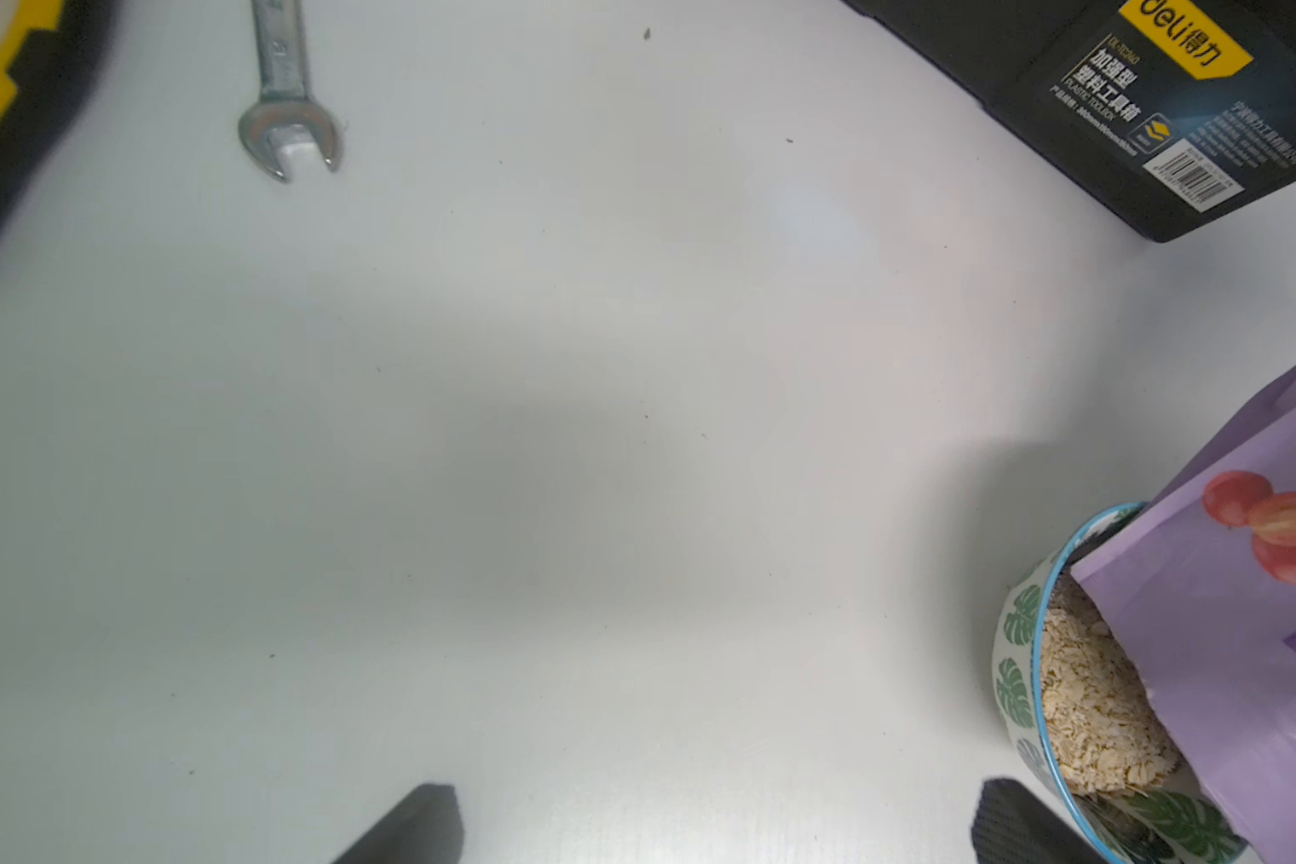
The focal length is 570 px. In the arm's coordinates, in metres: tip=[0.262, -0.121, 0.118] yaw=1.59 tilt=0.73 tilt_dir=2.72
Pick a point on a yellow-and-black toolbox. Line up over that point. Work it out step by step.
Yellow-and-black toolbox: at (1181, 87)
Spot straight below the gripper: (604, 695)
Gap right in the picture ≈ 0.227 m
Gap up in the picture ≈ 0.229 m
Picture right, in the arm's axes = (cos(yaw), sin(yaw)) = (cos(1.59), sin(1.59)) = (-0.019, 1.000)
Picture up, in the arm's axes = (-sin(yaw), cos(yaw)) = (-1.000, -0.019)
Move = gap right × picture right + gap up × picture up = 0.227 × (-0.019, 1.000) + 0.229 × (-1.000, -0.019) = (-0.233, 0.223) m
New position = tip + move = (0.262, -0.121) + (-0.233, 0.223) = (0.029, 0.102) m
Distance to move = √((-0.233)² + 0.223²) = 0.323 m
Lined up before the move (within 0.02 m)? 0.323 ≥ 0.02, so no
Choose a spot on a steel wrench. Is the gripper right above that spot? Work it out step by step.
Steel wrench: at (288, 104)
Spot straight below the gripper: (604, 695)
Gap right in the picture ≈ -0.107 m
Gap up in the picture ≈ 0.177 m
Picture right, in the arm's axes = (cos(yaw), sin(yaw)) = (cos(1.59), sin(1.59)) = (-0.019, 1.000)
Picture up, in the arm's axes = (-sin(yaw), cos(yaw)) = (-1.000, -0.019)
Move = gap right × picture right + gap up × picture up = -0.107 × (-0.019, 1.000) + 0.177 × (-1.000, -0.019) = (-0.175, -0.110) m
New position = tip + move = (0.262, -0.121) + (-0.175, -0.110) = (0.087, -0.231) m
Distance to move = √((-0.175)² + (-0.110)²) = 0.207 m
Lined up (within 0.02 m)? 0.207 ≥ 0.02, so no
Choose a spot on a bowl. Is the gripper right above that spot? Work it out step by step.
Bowl: at (1015, 671)
Spot straight below the gripper: (604, 695)
Gap right in the picture ≈ 0.139 m
Gap up in the picture ≈ 0.004 m
Picture right, in the arm's axes = (cos(yaw), sin(yaw)) = (cos(1.59), sin(1.59)) = (-0.019, 1.000)
Picture up, in the arm's axes = (-sin(yaw), cos(yaw)) = (-1.000, -0.019)
Move = gap right × picture right + gap up × picture up = 0.139 × (-0.019, 1.000) + 0.004 × (-1.000, -0.019) = (-0.007, 0.139) m
New position = tip + move = (0.262, -0.121) + (-0.007, 0.139) = (0.255, 0.018) m
Distance to move = √((-0.007)² + 0.139²) = 0.139 m
Lined up (within 0.02 m)? 0.139 ≥ 0.02, so no
